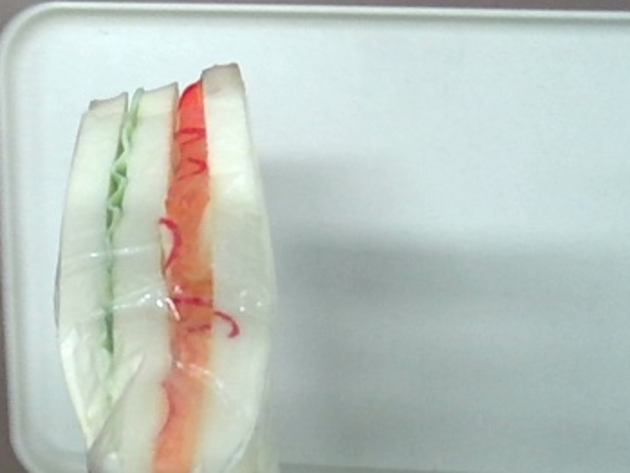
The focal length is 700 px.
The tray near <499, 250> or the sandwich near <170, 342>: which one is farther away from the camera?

the tray

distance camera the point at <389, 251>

378 millimeters

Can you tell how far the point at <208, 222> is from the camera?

169 millimeters

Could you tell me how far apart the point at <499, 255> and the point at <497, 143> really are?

58 millimeters

